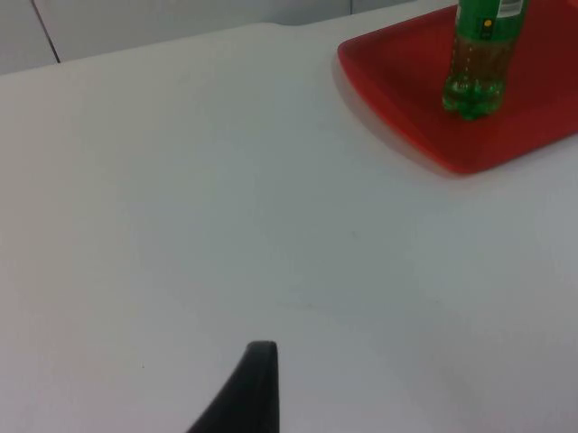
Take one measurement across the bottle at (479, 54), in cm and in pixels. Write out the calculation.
True size ≈ 5.4 cm
Opposite edges: (453, 48), (508, 62)
Size in the image = sqrt((508 - 453)^2 + (62 - 48)^2) = 57 px
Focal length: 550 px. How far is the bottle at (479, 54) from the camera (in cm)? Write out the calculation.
Depth = focal length * true size / size in the image = 550 * 5.4 / 57 = 52.1 cm
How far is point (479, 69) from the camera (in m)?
0.54
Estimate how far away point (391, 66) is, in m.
0.65
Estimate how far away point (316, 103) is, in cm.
62.5
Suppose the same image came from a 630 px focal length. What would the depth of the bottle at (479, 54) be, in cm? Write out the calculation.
Depth = focal length * true size / size in the image = 630 * 5.4 / 57 = 59.7 cm
